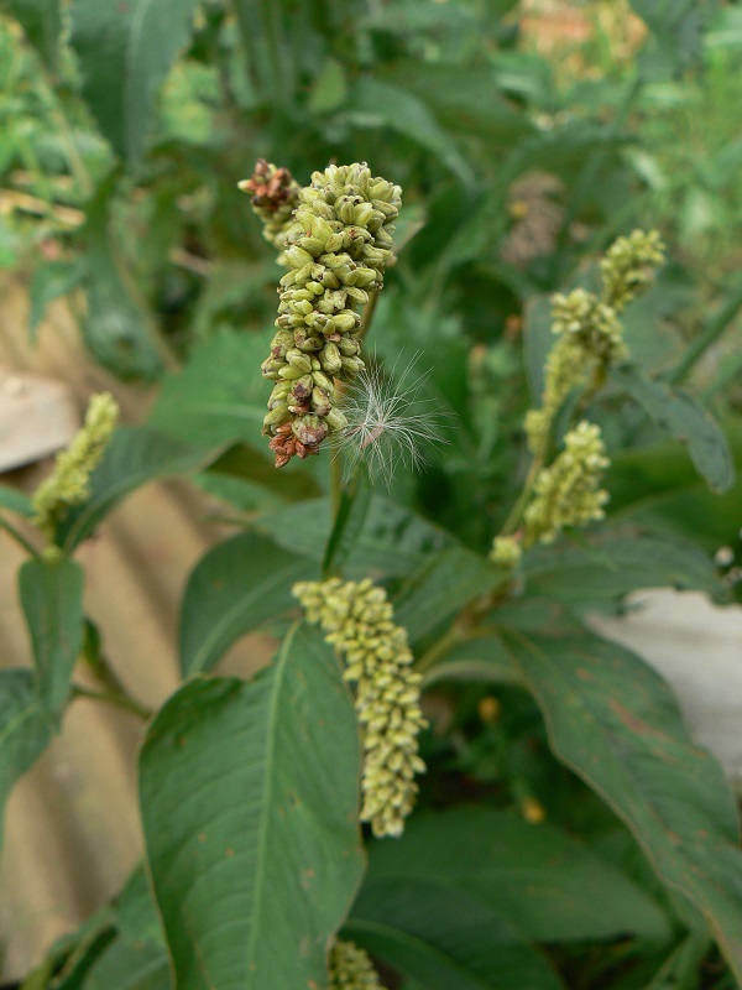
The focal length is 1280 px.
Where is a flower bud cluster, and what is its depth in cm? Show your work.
Pixel: (324, 302)
Endpoints: (282, 465), (356, 163)
Size in pixels = sqrt((356 - 282)^2 + (465 - 163)^2) = 311 px
Physical size: about 3.9 cm
Distance from the camera = focal length * physical size / size in pixels = 1280 * 3.9 / 311 = 16.1 cm
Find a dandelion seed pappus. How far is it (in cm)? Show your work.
Pixel: (388, 422)
Endpoints: (369, 479), (416, 355)
Size in pixels = sqrt((416 - 369)^2 + (479 - 355)^2) = 133 px
Physical size: about 1.9 cm
Distance from the camera = focal length * physical size / size in pixels = 1280 * 1.9 / 133 = 18.3 cm
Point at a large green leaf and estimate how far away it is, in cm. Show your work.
Pixel: (520, 875)
Endpoints: (374, 843), (665, 917)
Size in pixels = sqrt((665 - 374)^2 + (917 - 843)^2) = 300 px
Physical size: about 7.0 cm
Distance from the camera = focal length * physical size / size in pixels = 1280 * 7.0 / 300 = 29.9 cm
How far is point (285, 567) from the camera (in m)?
0.277
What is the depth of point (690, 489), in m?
0.292
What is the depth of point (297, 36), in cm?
37.1
